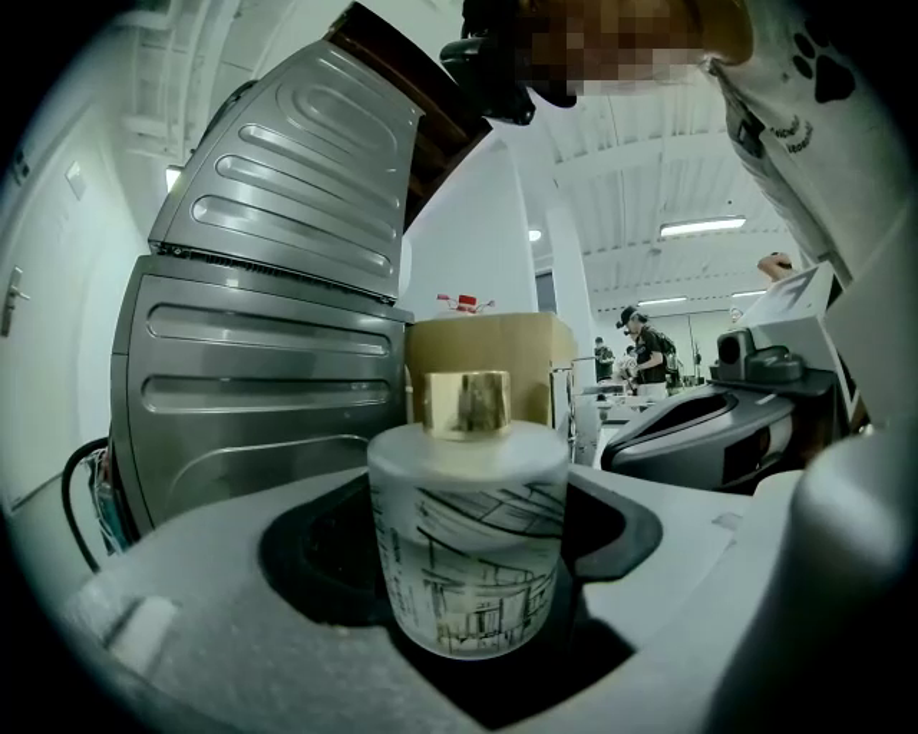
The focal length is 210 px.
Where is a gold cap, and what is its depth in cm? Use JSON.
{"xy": [466, 406], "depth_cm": 8.1}
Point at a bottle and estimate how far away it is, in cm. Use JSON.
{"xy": [502, 541], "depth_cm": 7.2}
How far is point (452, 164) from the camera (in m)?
1.252
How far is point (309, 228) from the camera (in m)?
0.289
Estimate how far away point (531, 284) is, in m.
1.097
